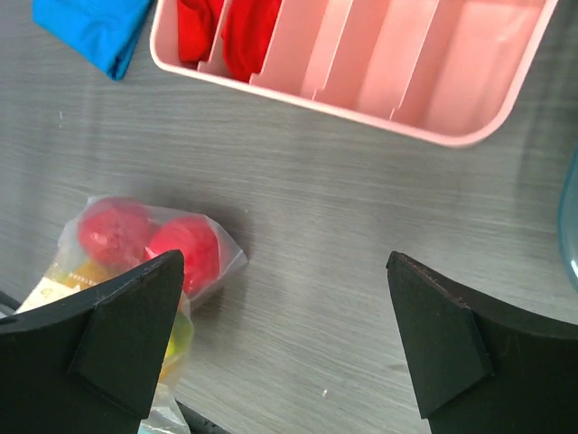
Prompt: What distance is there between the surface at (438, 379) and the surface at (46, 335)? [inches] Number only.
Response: 4

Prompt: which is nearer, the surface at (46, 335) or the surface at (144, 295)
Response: surface at (46, 335)

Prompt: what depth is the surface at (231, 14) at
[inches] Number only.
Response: 12

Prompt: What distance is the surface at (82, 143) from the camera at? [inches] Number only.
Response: 20

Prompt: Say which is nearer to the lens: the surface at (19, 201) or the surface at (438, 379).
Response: surface at (438, 379)

